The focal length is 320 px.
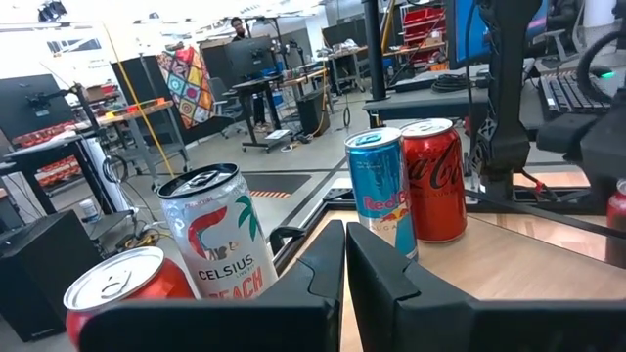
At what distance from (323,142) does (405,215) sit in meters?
3.893

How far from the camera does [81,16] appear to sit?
453.0 centimetres

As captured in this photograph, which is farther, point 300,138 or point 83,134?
point 300,138

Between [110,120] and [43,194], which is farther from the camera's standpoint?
[110,120]

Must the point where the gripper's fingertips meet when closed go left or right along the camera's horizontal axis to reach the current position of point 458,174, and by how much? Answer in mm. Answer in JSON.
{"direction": "right", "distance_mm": 130}

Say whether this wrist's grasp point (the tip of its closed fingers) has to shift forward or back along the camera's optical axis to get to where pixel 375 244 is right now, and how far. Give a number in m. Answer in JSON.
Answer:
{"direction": "back", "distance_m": 0.026}

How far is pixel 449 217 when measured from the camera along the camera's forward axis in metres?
0.321

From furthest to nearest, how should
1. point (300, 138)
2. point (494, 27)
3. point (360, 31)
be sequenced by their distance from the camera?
1. point (360, 31)
2. point (300, 138)
3. point (494, 27)

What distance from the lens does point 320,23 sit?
5.363 metres

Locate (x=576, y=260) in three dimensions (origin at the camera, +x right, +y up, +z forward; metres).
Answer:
(0.229, -0.072, 0.275)

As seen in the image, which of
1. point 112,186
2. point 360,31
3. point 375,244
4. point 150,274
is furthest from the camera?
point 360,31

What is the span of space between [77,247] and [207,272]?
8.255ft

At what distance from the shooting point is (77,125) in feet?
9.392

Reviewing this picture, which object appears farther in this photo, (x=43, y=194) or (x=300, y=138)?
(x=300, y=138)

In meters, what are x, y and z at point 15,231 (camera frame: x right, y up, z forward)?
(-1.933, -0.337, 2.017)

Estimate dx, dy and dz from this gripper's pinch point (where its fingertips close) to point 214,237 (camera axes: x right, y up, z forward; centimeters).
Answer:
(-7.2, -1.7, 8.5)

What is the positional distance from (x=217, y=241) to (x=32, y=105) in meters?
3.183

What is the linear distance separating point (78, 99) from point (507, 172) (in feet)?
10.886

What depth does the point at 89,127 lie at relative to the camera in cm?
285.2

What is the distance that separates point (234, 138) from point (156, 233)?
109.21 inches

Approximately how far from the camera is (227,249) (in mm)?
200

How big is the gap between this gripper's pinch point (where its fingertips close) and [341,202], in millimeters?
643

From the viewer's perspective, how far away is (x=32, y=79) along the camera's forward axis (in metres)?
2.485

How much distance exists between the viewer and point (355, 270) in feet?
0.287

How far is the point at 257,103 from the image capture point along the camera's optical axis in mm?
4666

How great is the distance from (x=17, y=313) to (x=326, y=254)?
2.495m

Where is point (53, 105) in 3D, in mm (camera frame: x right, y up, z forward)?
(-2197, 618, 2622)
